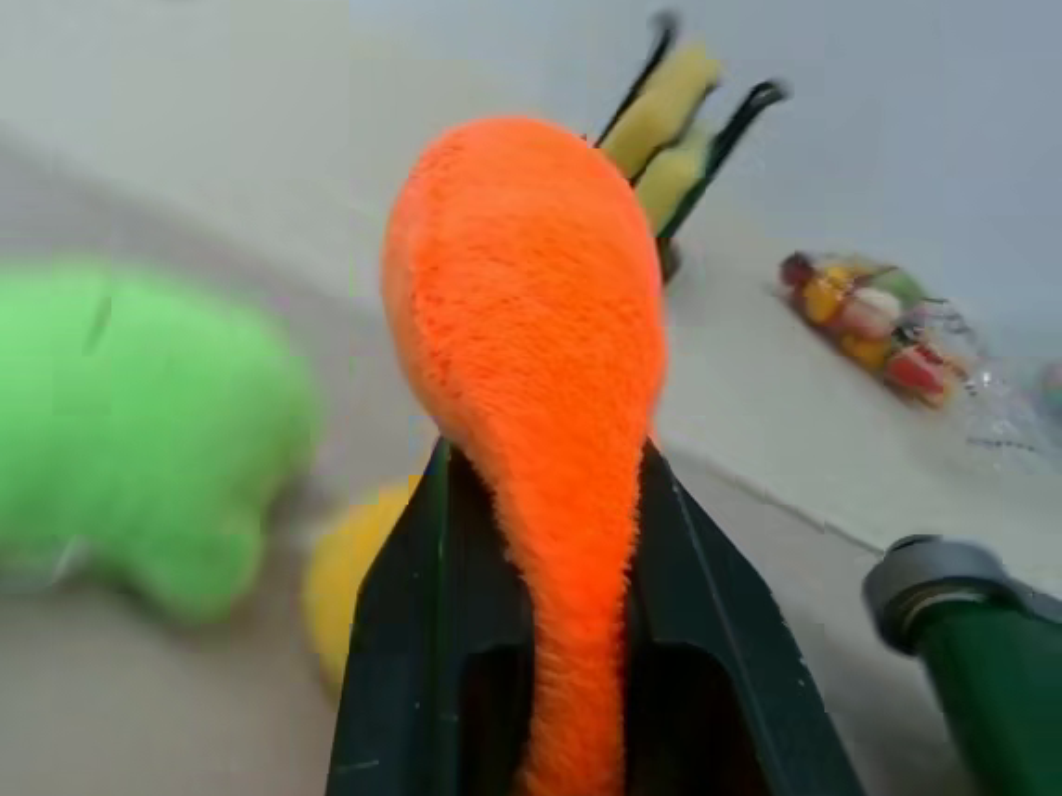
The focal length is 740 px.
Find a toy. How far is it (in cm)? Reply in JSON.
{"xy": [866, 303], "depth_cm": 48.0}
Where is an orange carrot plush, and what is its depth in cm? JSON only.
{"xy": [518, 266], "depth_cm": 7.4}
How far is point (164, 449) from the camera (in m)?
0.147
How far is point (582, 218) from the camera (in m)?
0.079
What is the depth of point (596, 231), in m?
0.079
